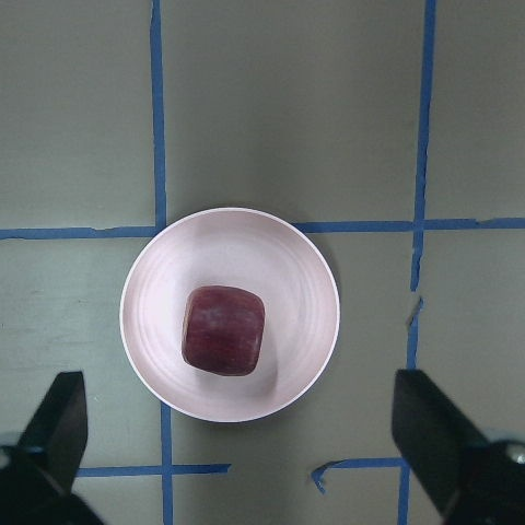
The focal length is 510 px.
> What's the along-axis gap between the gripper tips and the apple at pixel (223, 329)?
234 mm
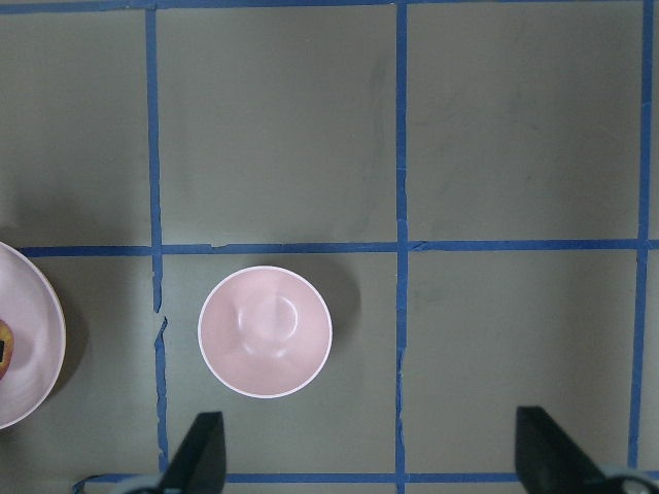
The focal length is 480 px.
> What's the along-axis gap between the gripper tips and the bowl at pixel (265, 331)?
308 mm
